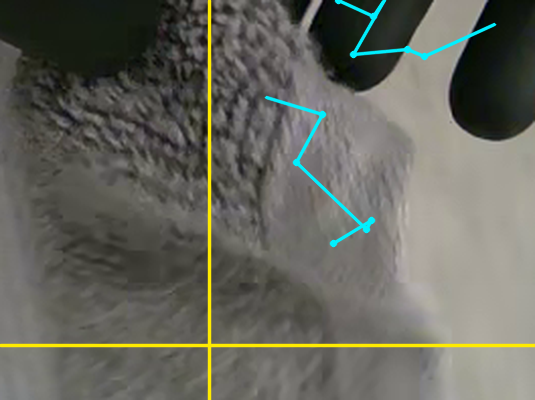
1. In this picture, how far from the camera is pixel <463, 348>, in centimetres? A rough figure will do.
It's 56cm away.
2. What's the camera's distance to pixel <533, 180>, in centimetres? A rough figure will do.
Roughly 56cm.
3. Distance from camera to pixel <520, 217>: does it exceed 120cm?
No
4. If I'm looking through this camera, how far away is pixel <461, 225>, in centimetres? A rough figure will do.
Maybe 57cm.
